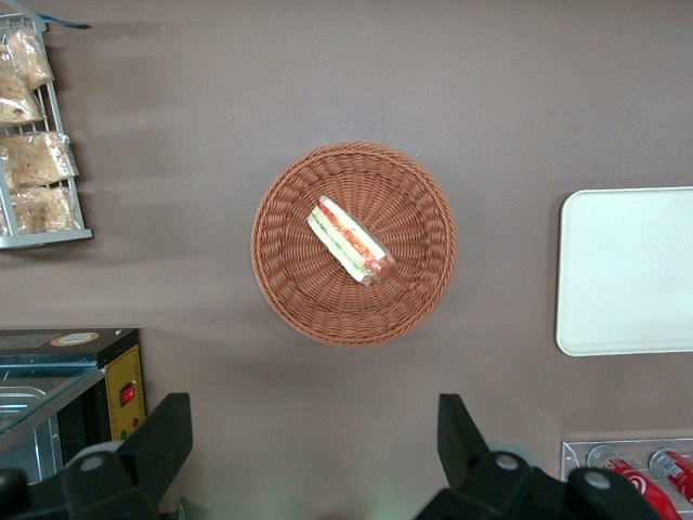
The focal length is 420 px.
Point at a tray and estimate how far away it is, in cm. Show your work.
Pixel: (628, 271)
Edges: (624, 189), (624, 353)
Apparent size = 353 - 189 = 164 px
Real size ≈ 25.9 cm
Distance from the camera = focal length · real size / apparent size = 420 · 25.9 / 164 = 66.3 cm
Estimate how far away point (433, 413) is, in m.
0.683
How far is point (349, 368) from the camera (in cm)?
66.1
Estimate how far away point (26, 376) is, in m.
0.531
